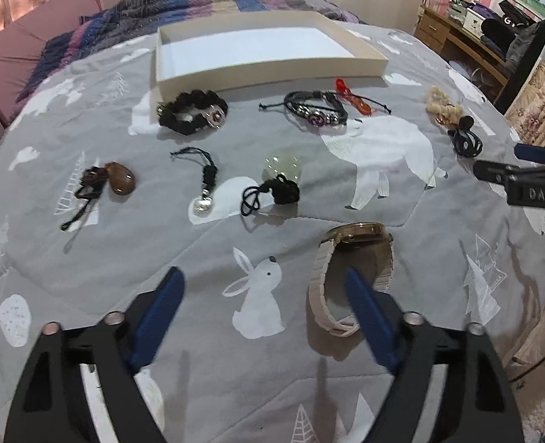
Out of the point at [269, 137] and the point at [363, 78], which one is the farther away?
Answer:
the point at [363, 78]
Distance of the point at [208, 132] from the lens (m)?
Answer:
about 0.225 m
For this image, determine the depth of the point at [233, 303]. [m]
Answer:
about 0.158 m
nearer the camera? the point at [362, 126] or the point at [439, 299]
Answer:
the point at [439, 299]
